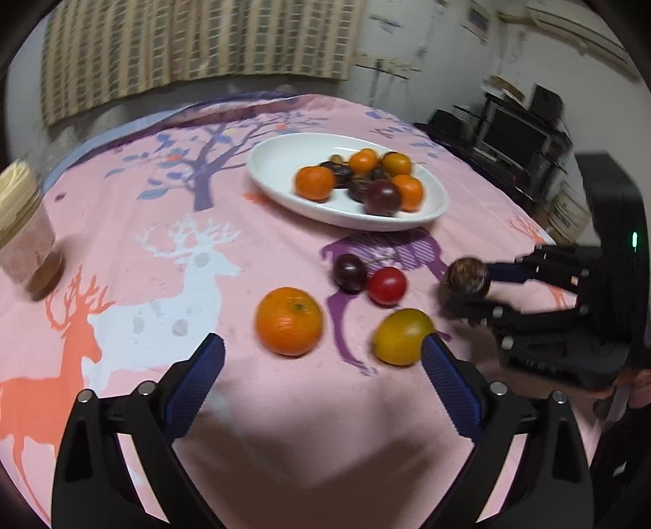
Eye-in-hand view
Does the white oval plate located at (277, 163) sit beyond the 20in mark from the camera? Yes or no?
no
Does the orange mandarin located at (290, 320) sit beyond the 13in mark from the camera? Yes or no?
no
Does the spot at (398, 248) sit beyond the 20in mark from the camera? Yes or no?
no
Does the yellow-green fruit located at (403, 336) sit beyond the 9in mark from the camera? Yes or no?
no
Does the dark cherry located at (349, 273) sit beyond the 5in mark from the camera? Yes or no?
yes
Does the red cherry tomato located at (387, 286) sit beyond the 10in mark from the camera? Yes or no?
no
